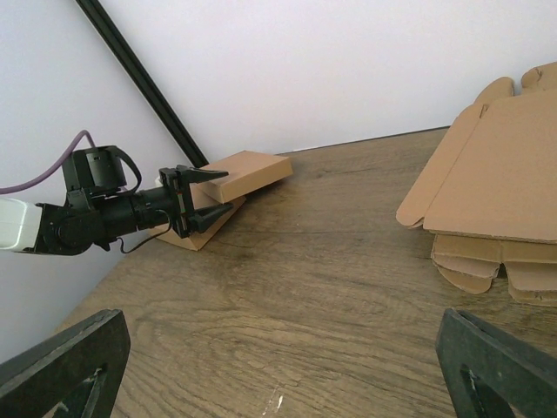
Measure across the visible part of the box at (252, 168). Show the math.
Actual span ~ 15.4 cm
Opposite edges: (202, 190), (281, 156)
Span in pixels = sqrt((281 - 202)**2 + (190 - 156)**2) = 86 px
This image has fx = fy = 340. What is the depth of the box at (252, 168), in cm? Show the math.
Depth = focal length * actual span / span in pixels = 340 * 15.4 / 86 = 60.9 cm
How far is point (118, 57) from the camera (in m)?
0.766
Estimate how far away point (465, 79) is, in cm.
49.2
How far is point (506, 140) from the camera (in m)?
0.385
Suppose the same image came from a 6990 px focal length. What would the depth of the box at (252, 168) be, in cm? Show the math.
Depth = focal length * actual span / span in pixels = 6990 * 15.4 / 86 = 1251.7 cm
